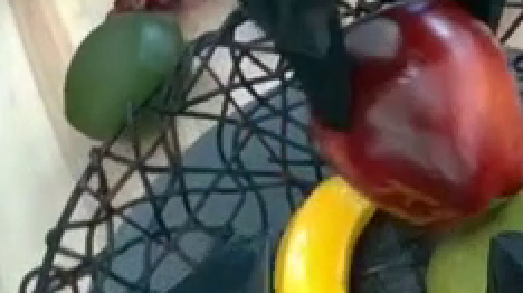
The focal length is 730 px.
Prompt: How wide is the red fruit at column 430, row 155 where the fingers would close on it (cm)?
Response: About 7.4 cm across.

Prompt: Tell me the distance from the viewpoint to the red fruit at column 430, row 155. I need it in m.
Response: The camera is 0.259 m from the red fruit at column 430, row 155.

